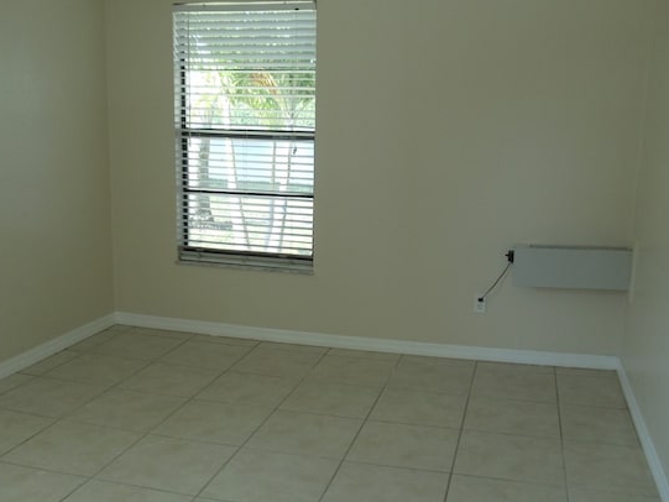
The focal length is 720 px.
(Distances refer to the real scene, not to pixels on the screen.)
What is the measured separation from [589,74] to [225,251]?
2395 millimetres

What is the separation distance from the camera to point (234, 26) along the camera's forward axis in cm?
436

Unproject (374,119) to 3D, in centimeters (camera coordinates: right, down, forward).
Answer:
(23, -77, 421)

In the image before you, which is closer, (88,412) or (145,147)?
(88,412)

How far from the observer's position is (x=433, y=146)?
4163mm

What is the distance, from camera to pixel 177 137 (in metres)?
4.54

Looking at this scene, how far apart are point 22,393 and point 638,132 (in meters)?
3.51

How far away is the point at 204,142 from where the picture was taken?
14.8ft

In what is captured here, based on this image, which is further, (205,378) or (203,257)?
(203,257)

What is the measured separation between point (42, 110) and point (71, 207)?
61 centimetres

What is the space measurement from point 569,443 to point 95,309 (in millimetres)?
2996

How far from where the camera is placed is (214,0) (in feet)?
14.2

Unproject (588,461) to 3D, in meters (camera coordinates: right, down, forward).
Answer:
(1.06, 0.88, 3.02)

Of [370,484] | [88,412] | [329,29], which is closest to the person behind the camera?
[370,484]

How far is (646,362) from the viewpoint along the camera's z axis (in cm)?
330

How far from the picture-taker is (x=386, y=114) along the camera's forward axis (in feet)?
13.7

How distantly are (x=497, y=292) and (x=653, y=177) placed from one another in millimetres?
1105

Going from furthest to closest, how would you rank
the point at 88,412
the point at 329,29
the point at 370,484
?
the point at 329,29
the point at 88,412
the point at 370,484

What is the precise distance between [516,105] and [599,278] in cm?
106

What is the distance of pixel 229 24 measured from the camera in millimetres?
4366

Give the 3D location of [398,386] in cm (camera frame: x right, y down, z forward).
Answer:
(35, 73, 386)

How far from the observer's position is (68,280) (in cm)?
431

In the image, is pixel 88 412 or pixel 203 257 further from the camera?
pixel 203 257
